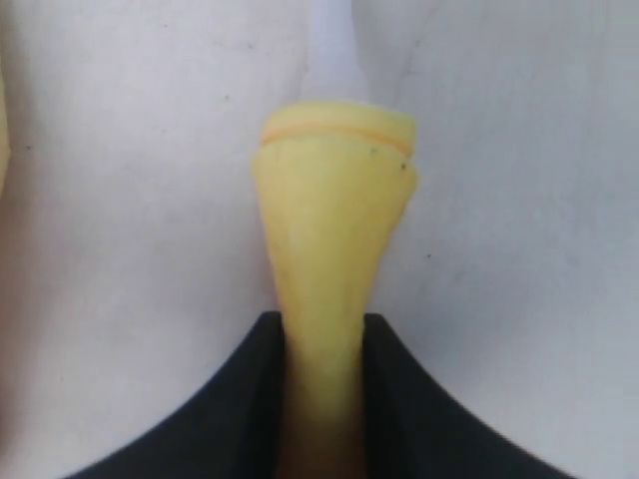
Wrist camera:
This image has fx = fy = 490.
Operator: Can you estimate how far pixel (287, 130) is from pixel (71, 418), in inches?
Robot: Around 3.5 inches, point to point.
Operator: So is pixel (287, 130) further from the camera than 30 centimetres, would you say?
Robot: No.
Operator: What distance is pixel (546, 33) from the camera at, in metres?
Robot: I'd estimate 0.149 metres.
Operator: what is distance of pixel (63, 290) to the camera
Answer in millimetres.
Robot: Its depth is about 130 millimetres.
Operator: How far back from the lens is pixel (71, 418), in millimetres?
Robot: 124 millimetres or so.
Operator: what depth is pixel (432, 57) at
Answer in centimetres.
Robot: Roughly 14.7 centimetres.
